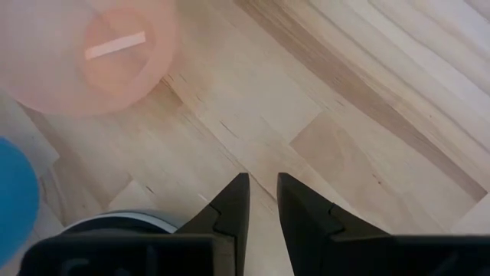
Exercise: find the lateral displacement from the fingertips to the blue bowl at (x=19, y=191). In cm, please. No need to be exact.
Roughly 22 cm to the left for the blue bowl at (x=19, y=191).
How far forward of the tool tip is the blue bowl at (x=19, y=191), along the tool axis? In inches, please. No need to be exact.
The blue bowl at (x=19, y=191) is 4 in ahead.
